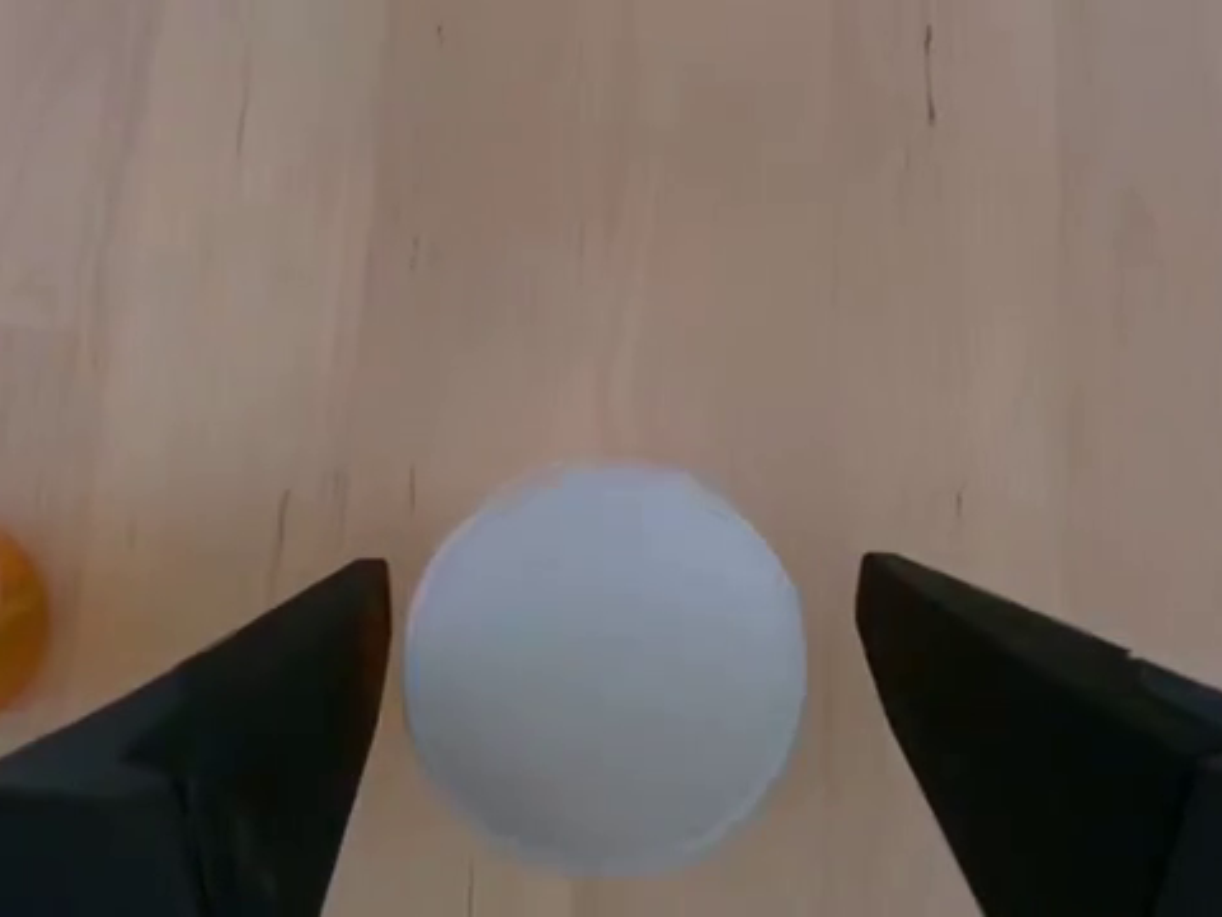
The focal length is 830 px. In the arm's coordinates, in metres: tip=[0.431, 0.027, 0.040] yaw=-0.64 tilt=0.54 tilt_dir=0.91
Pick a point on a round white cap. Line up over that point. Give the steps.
Round white cap: at (604, 666)
Going straight down, the gripper lands at: (638, 595)
Offset right in the image ≈ -0.005 m
Offset up in the image ≈ -0.008 m
Image right, in the arm's axes = (cos(yaw), sin(yaw)) = (cos(-0.64), sin(-0.64)) = (0.802, -0.597)
Image up, in the arm's axes = (-sin(yaw), cos(yaw)) = (0.597, 0.802)
Move = offset right × image right + offset up × image up = -0.005 × (0.802, -0.597) + (-0.008) × (0.597, 0.802) = (-0.009, -0.003) m
Goal = tip + move = (0.431, 0.027) + (-0.009, -0.003) = (0.422, 0.024) m
Length of the move = √((-0.009)² + (-0.003)²) = 0.009 m
Lined up already (within 0.02 m)? 0.009 < 0.02, so yes
